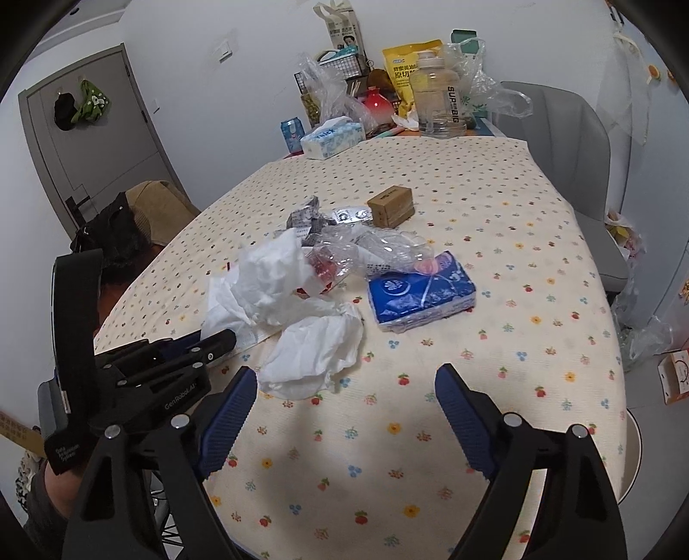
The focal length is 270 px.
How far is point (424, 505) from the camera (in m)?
0.099
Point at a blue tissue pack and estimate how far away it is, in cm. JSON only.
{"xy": [422, 297], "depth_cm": 17.4}
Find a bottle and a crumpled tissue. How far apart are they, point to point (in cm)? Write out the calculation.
Bottle: pixel (439, 99), depth: about 44.0 cm
Crumpled tissue: pixel (315, 349), depth: about 15.0 cm
Difference in the image plane: about 51.8 cm
Depth difference = 44.0 - 15.0 = 29.0 cm
Distance = sqrt(difference in the image plane^2 + depth difference^2) = sqrt(51.8^2 + 29.0^2) = 59.4 cm
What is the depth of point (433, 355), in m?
0.163
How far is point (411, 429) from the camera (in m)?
0.133
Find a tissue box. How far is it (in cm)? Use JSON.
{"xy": [332, 138], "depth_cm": 53.7}
